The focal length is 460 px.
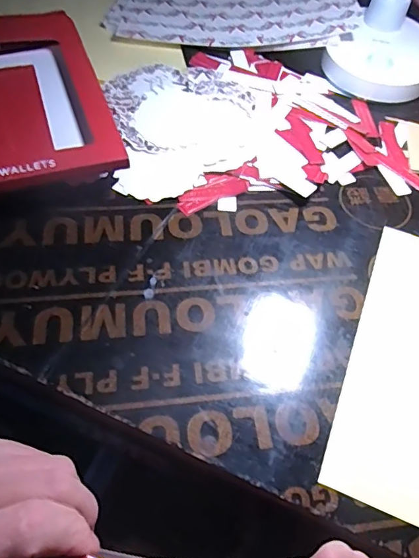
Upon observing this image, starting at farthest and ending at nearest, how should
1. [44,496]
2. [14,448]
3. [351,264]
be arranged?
[351,264], [14,448], [44,496]

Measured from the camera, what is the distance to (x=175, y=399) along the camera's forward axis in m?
0.286

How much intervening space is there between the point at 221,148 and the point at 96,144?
0.111m

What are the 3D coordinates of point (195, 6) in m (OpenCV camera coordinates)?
(-0.017, -0.326, 0.548)

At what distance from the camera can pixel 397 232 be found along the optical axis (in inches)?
14.77

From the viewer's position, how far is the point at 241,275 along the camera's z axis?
1.125ft

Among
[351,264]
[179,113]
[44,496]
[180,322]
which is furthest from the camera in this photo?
[179,113]

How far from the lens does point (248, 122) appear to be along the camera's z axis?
0.425 metres

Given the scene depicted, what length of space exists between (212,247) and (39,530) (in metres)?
0.222

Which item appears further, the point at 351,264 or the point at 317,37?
the point at 317,37

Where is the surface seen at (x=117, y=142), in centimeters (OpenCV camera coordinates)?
(-7.2, -10.6, 35.9)

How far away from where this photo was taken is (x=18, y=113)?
0.375 m

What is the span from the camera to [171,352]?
30.3 centimetres

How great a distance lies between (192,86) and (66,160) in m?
0.170

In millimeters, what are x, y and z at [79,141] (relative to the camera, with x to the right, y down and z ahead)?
(-104, -111, 371)

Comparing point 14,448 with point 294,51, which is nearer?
point 14,448

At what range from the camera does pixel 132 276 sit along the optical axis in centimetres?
33.4

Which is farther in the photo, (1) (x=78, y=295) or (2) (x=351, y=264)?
(2) (x=351, y=264)

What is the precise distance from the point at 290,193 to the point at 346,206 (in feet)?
0.163

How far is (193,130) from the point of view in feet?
1.354

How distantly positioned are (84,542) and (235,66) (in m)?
0.458

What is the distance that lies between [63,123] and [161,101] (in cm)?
9.7

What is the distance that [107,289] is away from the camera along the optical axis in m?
0.327
